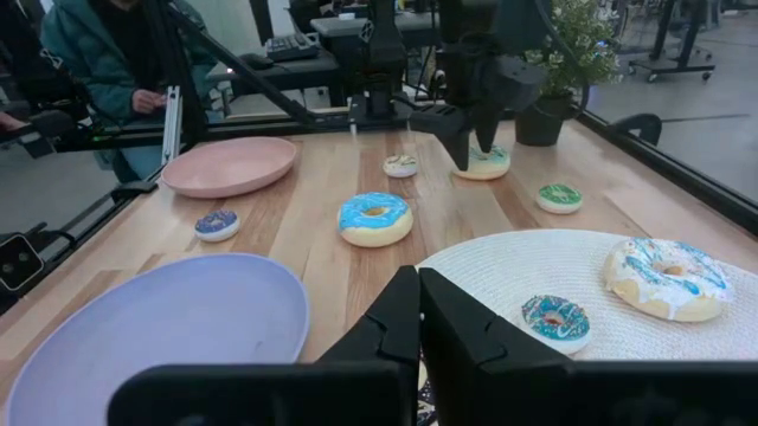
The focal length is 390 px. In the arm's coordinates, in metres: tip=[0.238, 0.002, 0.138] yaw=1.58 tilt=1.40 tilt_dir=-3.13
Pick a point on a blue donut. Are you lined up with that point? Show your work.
Blue donut: at (372, 211)
Where the gripper would land if lowered vertically: below the picture
Error right in the picture ≈ -0.024 m
Error up in the picture ≈ 0.286 m
Picture right, in the arm's axes = (cos(yaw), sin(yaw)) = (cos(1.58), sin(1.58)) = (-0.009, 1.000)
Picture up, in the arm's axes = (-sin(yaw), cos(yaw)) = (-1.000, -0.009)
Move = error right × picture right + error up × picture up = -0.024 × (-0.009, 1.000) + 0.286 × (-1.000, -0.009) = (-0.286, -0.027) m
New position = tip + move = (0.238, 0.002) + (-0.286, -0.027) = (-0.048, -0.025) m
Length of the move = √((-0.286)² + (-0.027)²) = 0.287 m
Lined up (within 0.02 m)? 0.287 ≥ 0.02, so no
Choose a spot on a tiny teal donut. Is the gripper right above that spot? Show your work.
Tiny teal donut: at (557, 320)
Where the gripper would land if lowered vertically: below the picture
Error right in the picture ≈ 0.115 m
Error up in the picture ≈ 0.121 m
Picture right, in the arm's axes = (cos(yaw), sin(yaw)) = (cos(1.58), sin(1.58)) = (-0.009, 1.000)
Picture up, in the arm's axes = (-sin(yaw), cos(yaw)) = (-1.000, -0.009)
Move = error right × picture right + error up × picture up = 0.115 × (-0.009, 1.000) + 0.121 × (-1.000, -0.009) = (-0.122, 0.114) m
New position = tip + move = (0.238, 0.002) + (-0.122, 0.114) = (0.116, 0.116) m
Length of the move = √((-0.122)² + 0.114²) = 0.167 m
Lined up (within 0.02 m)? 0.167 ≥ 0.02, so no
